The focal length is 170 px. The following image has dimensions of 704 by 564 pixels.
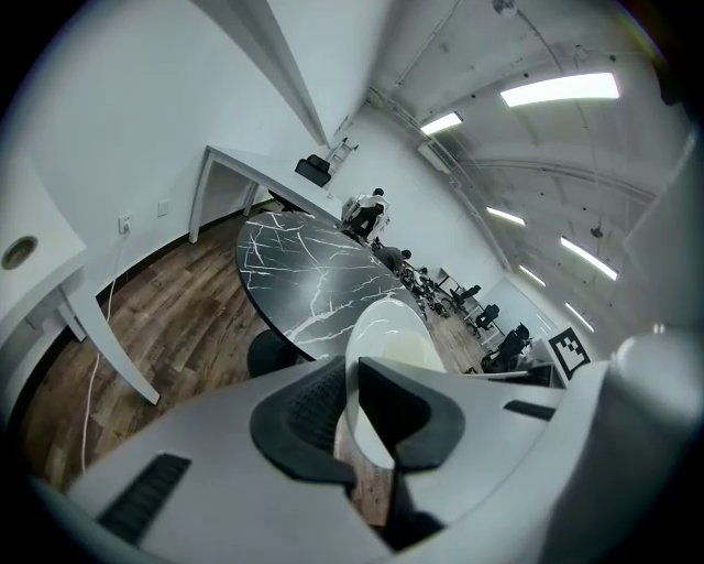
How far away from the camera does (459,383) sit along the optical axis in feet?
0.195

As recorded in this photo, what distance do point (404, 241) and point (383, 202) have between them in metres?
2.469

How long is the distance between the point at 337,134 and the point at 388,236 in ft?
10.044

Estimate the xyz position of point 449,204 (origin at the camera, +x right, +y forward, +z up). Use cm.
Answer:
(301.2, 443.8, 225.3)

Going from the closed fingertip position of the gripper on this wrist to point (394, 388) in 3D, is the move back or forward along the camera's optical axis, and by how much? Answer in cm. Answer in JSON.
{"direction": "back", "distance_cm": 4.1}

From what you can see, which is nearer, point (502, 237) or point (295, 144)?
point (295, 144)

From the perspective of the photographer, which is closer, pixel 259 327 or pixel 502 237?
pixel 259 327

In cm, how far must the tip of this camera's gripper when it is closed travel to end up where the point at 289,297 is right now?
25.8

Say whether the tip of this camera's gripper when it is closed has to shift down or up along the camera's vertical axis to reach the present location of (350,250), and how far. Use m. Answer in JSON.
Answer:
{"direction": "up", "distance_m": 0.184}

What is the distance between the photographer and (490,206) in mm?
3559

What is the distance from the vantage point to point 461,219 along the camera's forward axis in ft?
15.277

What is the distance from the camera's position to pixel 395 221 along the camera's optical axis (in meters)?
4.683

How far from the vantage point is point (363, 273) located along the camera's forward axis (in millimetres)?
666

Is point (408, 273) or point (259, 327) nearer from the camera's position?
point (259, 327)

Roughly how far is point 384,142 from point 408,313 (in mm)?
5105

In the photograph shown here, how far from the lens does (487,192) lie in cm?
381.1

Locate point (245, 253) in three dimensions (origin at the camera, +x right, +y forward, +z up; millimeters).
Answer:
(-239, 341, 54)

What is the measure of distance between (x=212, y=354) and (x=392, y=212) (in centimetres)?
488.5

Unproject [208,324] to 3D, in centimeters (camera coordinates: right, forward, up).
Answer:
(-79.7, 74.8, -26.1)

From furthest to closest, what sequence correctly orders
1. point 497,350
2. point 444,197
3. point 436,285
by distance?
point 436,285 → point 444,197 → point 497,350

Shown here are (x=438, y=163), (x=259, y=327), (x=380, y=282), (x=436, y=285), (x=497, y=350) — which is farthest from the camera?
(x=436, y=285)

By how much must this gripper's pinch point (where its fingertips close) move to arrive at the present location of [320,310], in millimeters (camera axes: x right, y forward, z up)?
(-75, 250, -18)

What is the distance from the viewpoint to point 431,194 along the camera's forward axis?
431.1cm

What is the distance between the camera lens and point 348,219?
11.993 feet

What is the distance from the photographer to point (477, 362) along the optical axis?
114.38 inches

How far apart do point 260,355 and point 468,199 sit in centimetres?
569.9

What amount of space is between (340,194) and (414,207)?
2.156 meters
